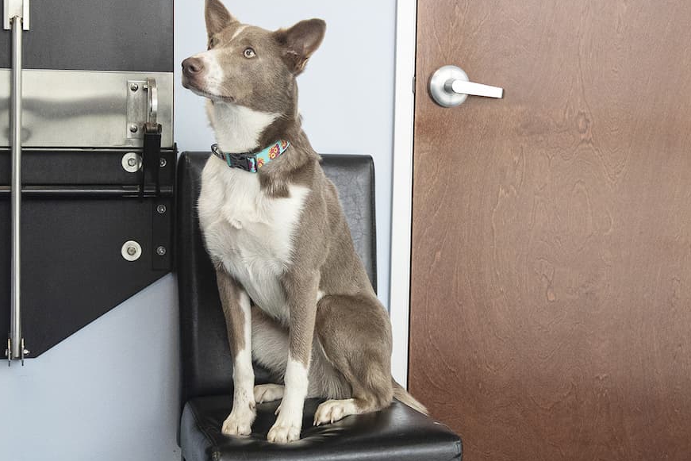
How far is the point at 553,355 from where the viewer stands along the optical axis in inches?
92.4

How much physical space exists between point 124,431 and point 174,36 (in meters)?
0.92

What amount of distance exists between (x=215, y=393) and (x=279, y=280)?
38 cm

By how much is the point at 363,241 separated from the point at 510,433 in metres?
0.67

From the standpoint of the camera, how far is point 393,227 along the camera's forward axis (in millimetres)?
2221

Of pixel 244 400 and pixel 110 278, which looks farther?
pixel 110 278

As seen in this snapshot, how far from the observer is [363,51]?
2170 millimetres

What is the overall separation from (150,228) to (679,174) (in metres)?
1.37

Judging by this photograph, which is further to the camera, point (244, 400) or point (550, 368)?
point (550, 368)

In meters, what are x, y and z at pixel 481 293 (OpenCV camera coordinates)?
(0.34, 0.16, 2.29)

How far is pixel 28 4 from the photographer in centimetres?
193

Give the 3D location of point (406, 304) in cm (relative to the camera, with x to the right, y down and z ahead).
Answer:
(15, 18, 224)

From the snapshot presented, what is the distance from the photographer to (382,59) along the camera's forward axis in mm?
2182

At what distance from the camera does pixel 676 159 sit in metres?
2.39

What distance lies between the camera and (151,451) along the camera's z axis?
2121mm

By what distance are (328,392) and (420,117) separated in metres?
0.73

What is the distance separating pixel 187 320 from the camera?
1.97 m

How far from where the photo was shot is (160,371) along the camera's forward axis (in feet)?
6.93

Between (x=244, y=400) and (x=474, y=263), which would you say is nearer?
(x=244, y=400)

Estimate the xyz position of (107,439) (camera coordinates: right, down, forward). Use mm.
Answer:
(-554, 486, 2097)

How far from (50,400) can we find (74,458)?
149 millimetres
